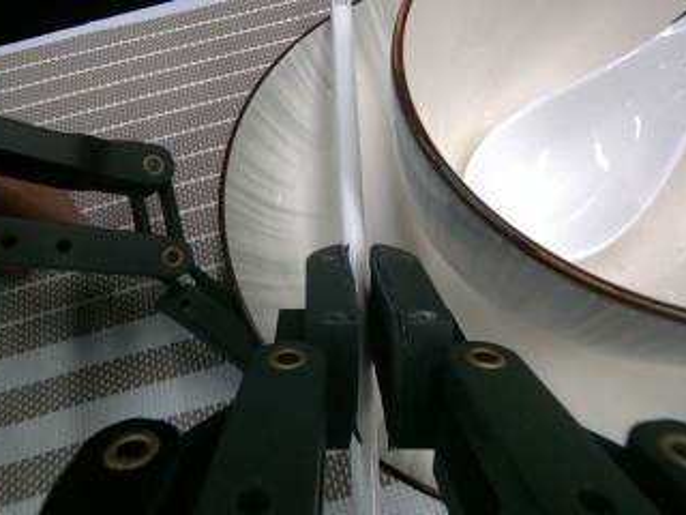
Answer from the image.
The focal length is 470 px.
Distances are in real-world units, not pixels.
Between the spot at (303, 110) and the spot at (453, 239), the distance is 9 centimetres.
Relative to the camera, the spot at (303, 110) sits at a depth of 16 centimetres.
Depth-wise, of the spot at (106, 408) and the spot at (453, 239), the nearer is the spot at (453, 239).
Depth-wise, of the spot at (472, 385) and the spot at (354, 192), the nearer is the spot at (472, 385).
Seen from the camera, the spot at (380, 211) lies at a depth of 15 centimetres.
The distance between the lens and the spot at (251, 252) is 13 centimetres.
